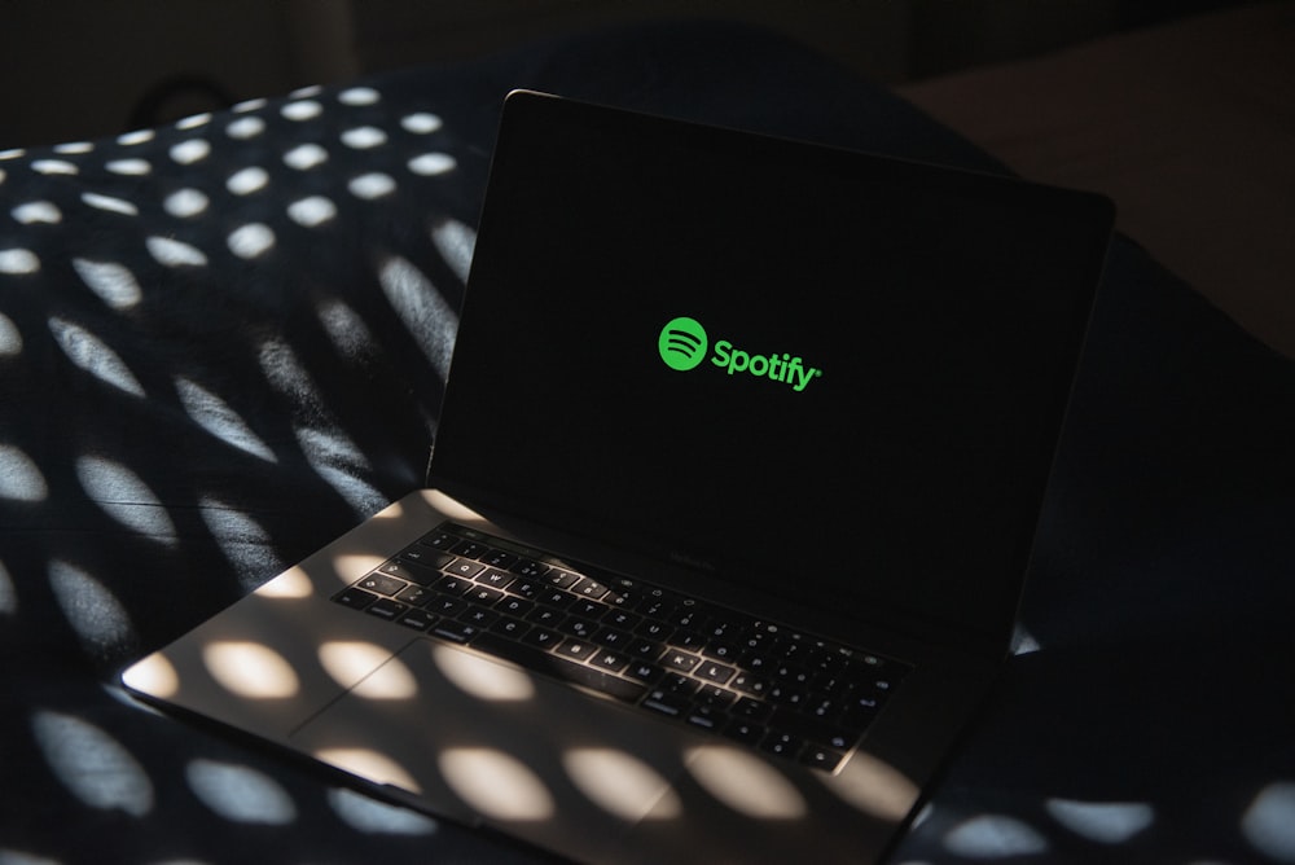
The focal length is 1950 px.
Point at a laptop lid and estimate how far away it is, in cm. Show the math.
Position in the image: (773, 361)
Edge pixels: (473, 284), (1058, 429)
Span in the image = sqrt((1058 - 473)^2 + (429 - 284)^2) = 603 px
Real span ≈ 32.3 cm
Distance = focal length * real span / span in the image = 1950 * 32.3 / 603 = 104.5 cm
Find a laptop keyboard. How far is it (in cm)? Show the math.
Position in the image: (636, 644)
Edge pixels: (368, 574), (873, 714)
Span in the image = sqrt((873 - 368)^2 + (714 - 574)^2) = 524 px
Real span ≈ 26.7 cm
Distance = focal length * real span / span in the image = 1950 * 26.7 / 524 = 99.4 cm
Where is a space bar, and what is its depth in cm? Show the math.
Position in the image: (558, 667)
Edge pixels: (474, 639), (641, 696)
Span in the image = sqrt((641 - 474)^2 + (696 - 639)^2) = 176 px
Real span ≈ 8.8 cm
Distance = focal length * real span / span in the image = 1950 * 8.8 / 176 = 97.5 cm
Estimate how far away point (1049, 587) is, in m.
1.053
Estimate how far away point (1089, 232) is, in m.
0.969
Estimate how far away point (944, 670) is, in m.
0.987
